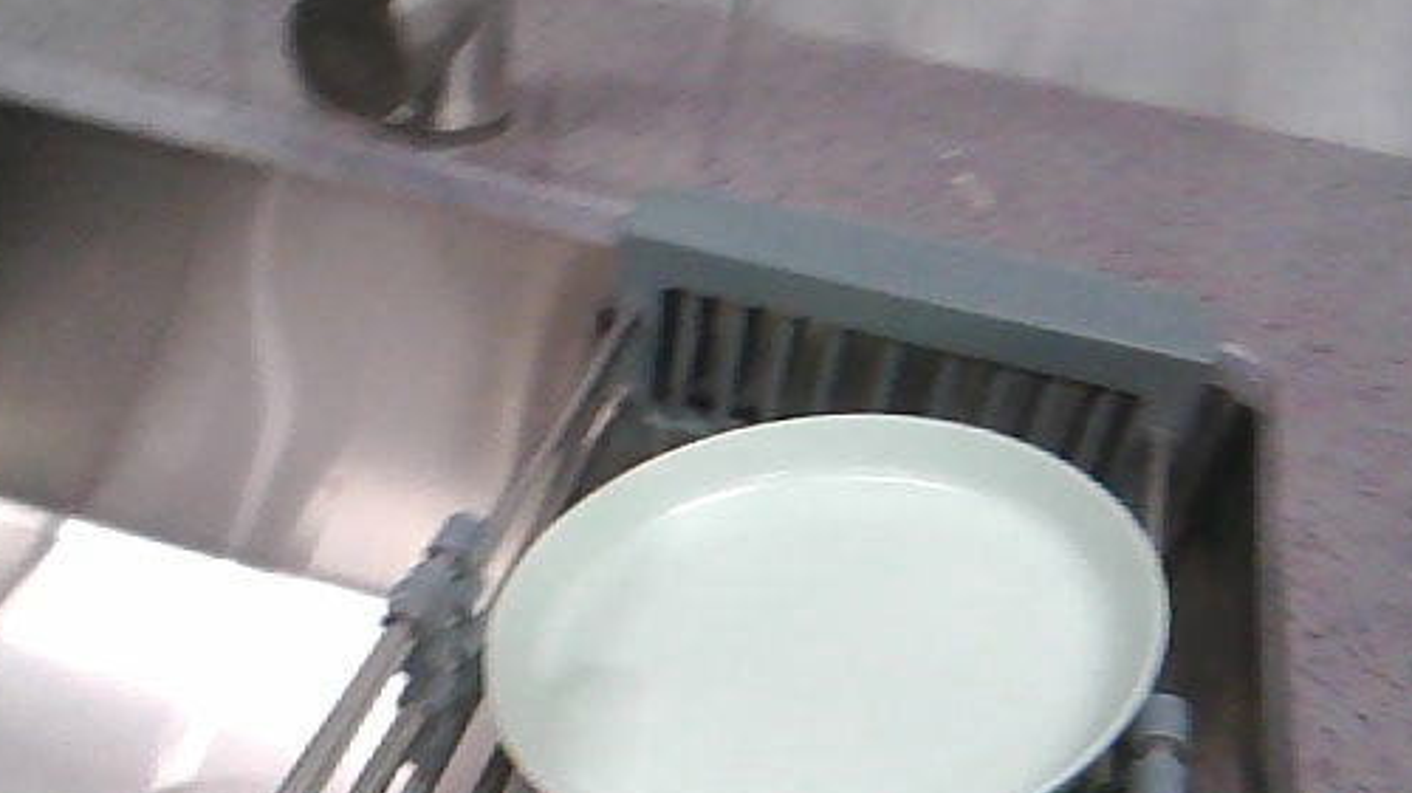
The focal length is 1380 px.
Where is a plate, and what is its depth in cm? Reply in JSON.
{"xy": [840, 639], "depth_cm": 38.6}
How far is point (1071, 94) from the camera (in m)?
0.571
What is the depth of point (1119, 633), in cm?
35.2
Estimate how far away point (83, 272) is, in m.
0.547
